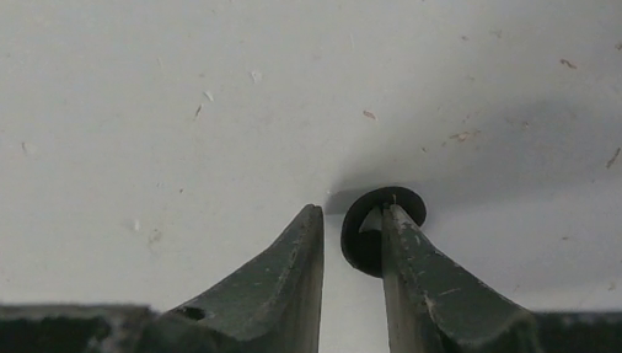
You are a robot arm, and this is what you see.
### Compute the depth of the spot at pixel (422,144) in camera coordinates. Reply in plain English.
The distance between the lens and the spot at pixel (422,144) is 15.4 centimetres.

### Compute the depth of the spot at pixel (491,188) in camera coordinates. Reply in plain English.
The distance between the lens and the spot at pixel (491,188) is 16.2 centimetres.

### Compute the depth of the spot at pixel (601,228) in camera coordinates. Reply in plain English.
The distance between the lens and the spot at pixel (601,228) is 17.3 centimetres.

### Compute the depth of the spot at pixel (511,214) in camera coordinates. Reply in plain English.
The distance between the lens and the spot at pixel (511,214) is 16.6 centimetres.

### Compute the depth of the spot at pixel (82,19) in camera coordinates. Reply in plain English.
The distance between the lens and the spot at pixel (82,19) is 13.2 centimetres.

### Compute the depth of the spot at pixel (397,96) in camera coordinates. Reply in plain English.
The distance between the lens and the spot at pixel (397,96) is 14.9 centimetres.

